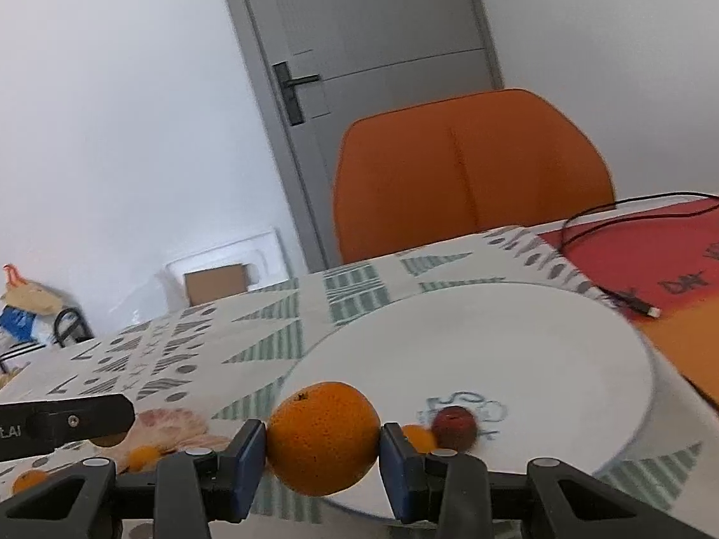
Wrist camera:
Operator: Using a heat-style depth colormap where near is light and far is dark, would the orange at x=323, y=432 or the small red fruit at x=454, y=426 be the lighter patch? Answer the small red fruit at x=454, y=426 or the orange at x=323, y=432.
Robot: the orange
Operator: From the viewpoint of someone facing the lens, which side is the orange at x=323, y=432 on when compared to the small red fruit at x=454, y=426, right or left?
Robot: right
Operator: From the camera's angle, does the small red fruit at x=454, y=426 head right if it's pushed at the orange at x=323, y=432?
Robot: no
